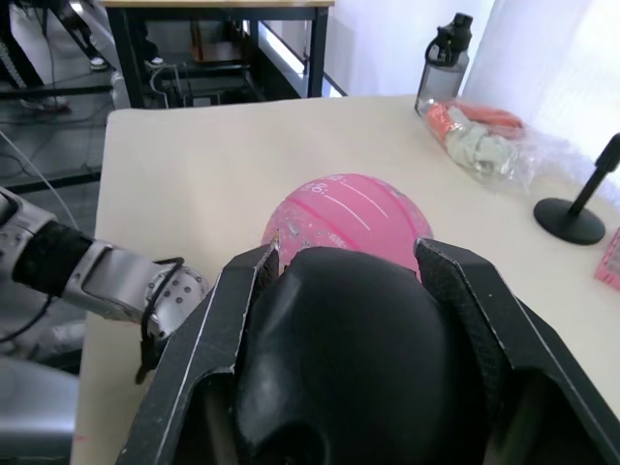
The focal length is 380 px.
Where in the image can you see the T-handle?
[349, 358]

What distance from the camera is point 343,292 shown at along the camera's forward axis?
6.6cm

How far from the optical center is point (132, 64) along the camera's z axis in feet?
4.354

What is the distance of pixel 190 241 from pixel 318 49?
1.300 meters

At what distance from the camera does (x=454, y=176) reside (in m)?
0.672

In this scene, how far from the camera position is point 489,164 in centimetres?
65.2

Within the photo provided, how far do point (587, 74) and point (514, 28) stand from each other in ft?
0.699

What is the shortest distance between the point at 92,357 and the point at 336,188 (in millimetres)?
297

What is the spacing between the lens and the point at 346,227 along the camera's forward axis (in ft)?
1.017

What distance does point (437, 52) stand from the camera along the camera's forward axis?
2.540 ft

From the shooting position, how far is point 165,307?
327 millimetres

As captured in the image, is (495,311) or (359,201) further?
(359,201)

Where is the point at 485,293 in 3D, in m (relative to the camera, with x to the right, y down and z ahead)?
(0.030, 0.011, 0.065)

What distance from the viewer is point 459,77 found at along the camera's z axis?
78.0cm

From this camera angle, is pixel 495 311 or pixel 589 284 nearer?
pixel 495 311

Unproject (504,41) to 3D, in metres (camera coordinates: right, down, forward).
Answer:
(0.443, -0.438, 0.862)

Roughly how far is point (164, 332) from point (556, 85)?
85.6cm

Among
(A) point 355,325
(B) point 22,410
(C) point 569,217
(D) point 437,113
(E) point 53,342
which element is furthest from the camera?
(E) point 53,342
